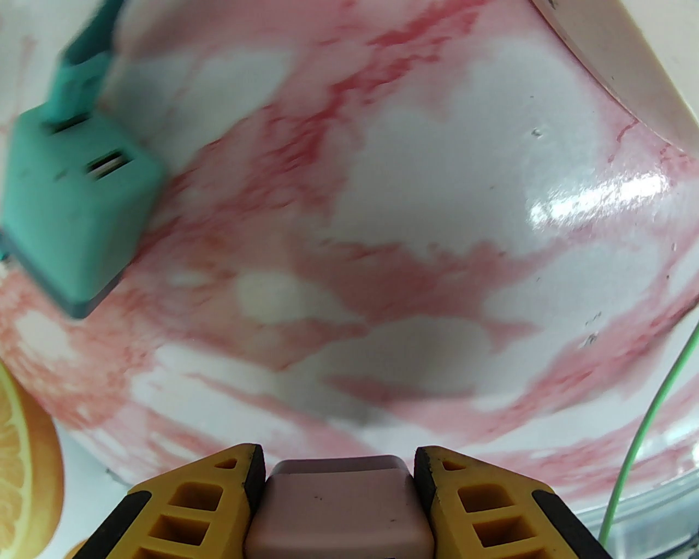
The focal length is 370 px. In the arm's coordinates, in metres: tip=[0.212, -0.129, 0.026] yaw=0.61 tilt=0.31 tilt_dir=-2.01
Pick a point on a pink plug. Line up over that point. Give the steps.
Pink plug: at (338, 507)
Going straight down, the gripper lands at: (338, 390)
Gap right in the image ~ 0.010 m
Gap up in the image ~ 0.014 m (measured parallel to the ground, though from here the point appears below the landing spot)
Image right, in the arm's axes = (cos(yaw), sin(yaw)) = (cos(0.61), sin(0.61)) = (0.820, 0.573)
Image up, in the arm's axes = (-sin(yaw), cos(yaw)) = (-0.573, 0.820)
Move = gap right * image right + gap up * image up = 0.010 * (0.820, 0.573) + 0.014 * (-0.573, 0.820) = (0.000, 0.017) m
Goal = tip + move = (0.212, -0.129) + (0.000, 0.017) = (0.212, -0.112) m
Distance to move = sqrt(0.000**2 + 0.017**2) = 0.017 m
Lined up before moving (within 0.02 m)? 0.017 < 0.02, so yes
